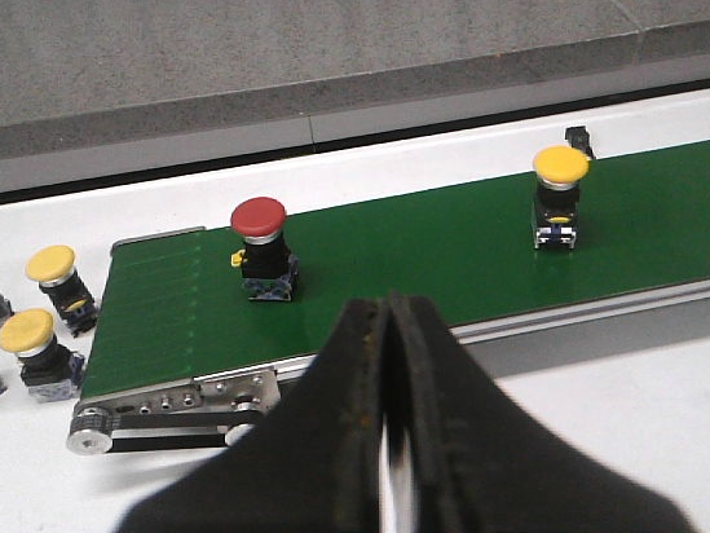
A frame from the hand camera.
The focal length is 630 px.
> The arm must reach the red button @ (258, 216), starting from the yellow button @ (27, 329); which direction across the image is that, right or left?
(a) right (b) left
(a) right
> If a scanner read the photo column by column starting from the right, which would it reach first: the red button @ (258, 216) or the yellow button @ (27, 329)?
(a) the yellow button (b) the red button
(b) the red button
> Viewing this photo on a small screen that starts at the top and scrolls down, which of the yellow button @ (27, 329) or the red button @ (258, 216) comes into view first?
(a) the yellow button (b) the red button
(b) the red button
